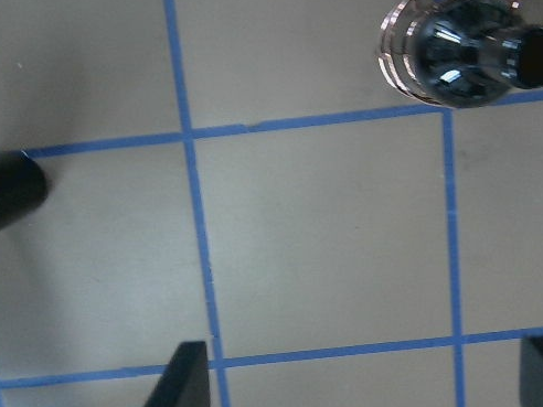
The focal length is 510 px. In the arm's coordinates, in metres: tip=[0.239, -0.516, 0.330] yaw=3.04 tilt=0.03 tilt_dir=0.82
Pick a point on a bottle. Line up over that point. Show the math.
Bottle: at (476, 51)
Where the gripper would land: (342, 181)
Offset right in the image ≈ 0.069 m
Offset up in the image ≈ 0.103 m
Image right, in the arm's axes = (cos(yaw), sin(yaw)) = (cos(3.04), sin(3.04)) = (-0.995, 0.101)
Image up, in the arm's axes = (-sin(yaw), cos(yaw)) = (-0.101, -0.995)
Move = offset right * image right + offset up * image up = 0.069 * (-0.995, 0.101) + 0.103 * (-0.101, -0.995) = (-0.079, -0.096) m
Target = tip + move = (0.239, -0.516) + (-0.079, -0.096) = (0.160, -0.612) m
Length of the move = sqrt((-0.079)^2 + (-0.096)^2) = 0.124 m
Lined up before moving (within 0.02 m)? 0.124 >= 0.02, so no
